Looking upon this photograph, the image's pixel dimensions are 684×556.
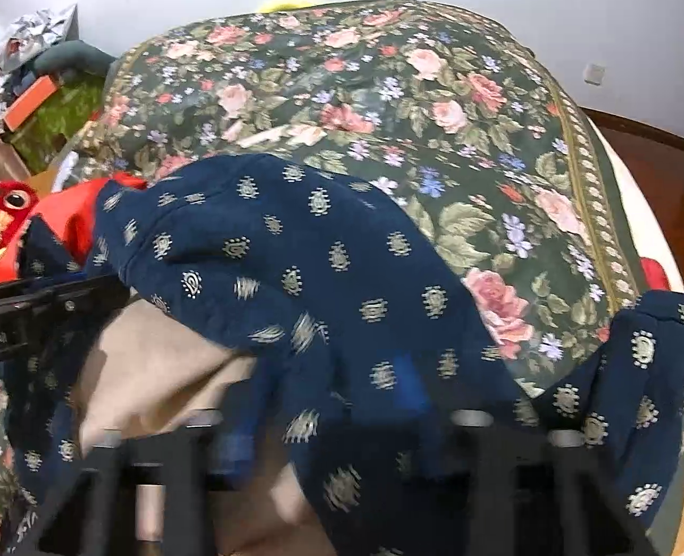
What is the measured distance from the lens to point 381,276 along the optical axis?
0.135 m

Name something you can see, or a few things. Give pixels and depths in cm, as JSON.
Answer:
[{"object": "navy garment", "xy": [322, 254], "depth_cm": 13.9}]

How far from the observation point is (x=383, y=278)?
0.444 ft

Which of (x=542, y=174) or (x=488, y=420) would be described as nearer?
(x=488, y=420)

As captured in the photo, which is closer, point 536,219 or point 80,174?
point 536,219

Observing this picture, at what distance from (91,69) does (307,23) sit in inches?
52.57

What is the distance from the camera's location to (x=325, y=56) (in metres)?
0.351

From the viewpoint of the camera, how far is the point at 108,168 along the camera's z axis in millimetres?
389

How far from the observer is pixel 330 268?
137 mm

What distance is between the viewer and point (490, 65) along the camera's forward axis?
0.301 meters

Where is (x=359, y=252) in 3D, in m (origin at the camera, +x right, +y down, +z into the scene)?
(0.008, -0.011, 0.139)

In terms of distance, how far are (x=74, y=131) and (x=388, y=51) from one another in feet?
4.958

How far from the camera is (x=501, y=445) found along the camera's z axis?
2.51 inches

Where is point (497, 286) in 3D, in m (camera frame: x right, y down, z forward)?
(0.087, 0.005, 0.169)

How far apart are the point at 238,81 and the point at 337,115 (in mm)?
193

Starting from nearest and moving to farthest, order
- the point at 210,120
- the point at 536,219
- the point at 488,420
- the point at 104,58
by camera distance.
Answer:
the point at 488,420, the point at 536,219, the point at 210,120, the point at 104,58

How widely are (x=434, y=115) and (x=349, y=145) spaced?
0.414ft

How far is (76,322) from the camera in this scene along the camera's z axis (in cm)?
12.7
